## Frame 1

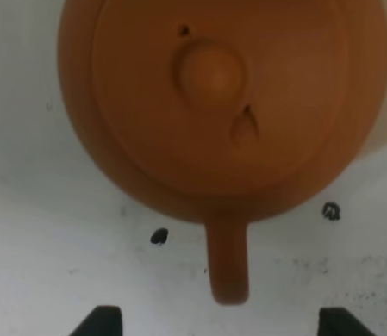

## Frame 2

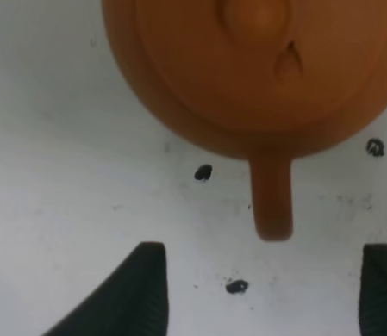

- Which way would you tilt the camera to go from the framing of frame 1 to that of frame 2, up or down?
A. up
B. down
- B
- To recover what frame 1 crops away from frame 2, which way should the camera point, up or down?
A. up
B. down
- B
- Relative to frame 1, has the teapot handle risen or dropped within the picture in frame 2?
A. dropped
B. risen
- B
